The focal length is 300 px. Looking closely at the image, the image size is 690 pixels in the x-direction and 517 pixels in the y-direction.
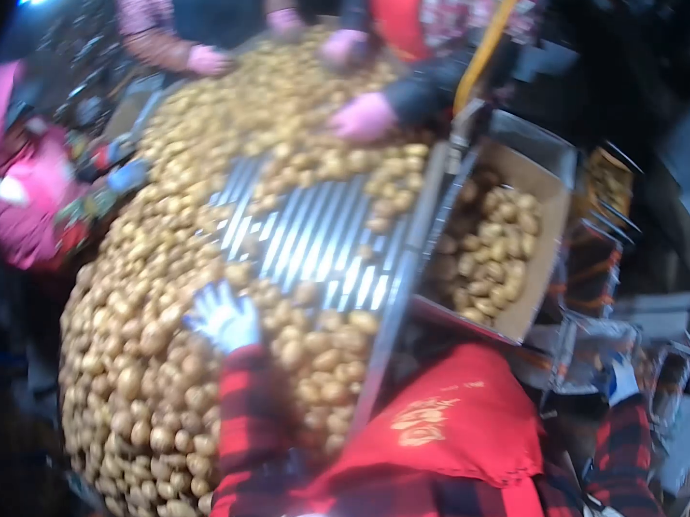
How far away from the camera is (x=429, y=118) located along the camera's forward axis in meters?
0.574

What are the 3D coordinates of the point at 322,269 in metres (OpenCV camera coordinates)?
(-0.046, 0.021, 0.600)

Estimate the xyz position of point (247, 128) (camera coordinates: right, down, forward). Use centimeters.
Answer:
(-26.0, -32.7, 67.9)

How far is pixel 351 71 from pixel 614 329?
98.0cm

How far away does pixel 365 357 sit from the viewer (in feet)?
1.564

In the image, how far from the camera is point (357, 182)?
25.25 inches

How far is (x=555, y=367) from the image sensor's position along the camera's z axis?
1.673ft

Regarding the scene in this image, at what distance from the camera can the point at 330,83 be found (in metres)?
0.685

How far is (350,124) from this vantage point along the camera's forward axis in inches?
21.93

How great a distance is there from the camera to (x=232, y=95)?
2.331 feet

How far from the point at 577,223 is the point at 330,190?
66.8 cm

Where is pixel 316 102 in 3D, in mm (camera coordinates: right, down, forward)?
(-84, -391, 675)

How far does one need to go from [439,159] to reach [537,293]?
0.357m

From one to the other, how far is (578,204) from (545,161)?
0.504 ft

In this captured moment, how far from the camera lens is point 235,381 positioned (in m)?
0.405

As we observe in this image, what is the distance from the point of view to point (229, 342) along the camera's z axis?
1.595ft
